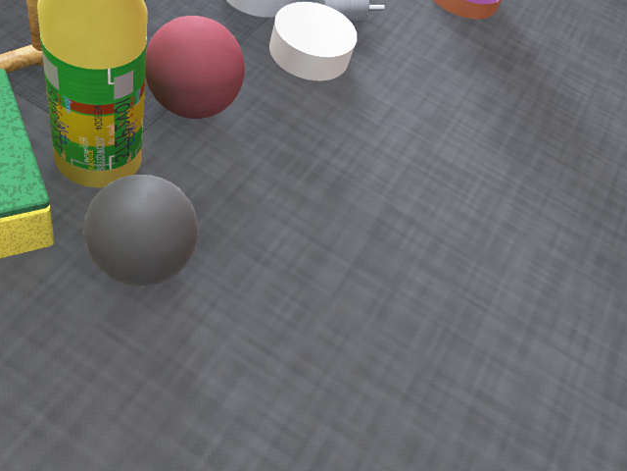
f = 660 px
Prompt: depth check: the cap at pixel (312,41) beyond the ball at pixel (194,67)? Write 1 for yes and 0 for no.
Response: 1

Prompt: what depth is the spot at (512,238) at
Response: 17.0 inches

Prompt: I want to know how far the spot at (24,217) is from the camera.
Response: 12.6 inches

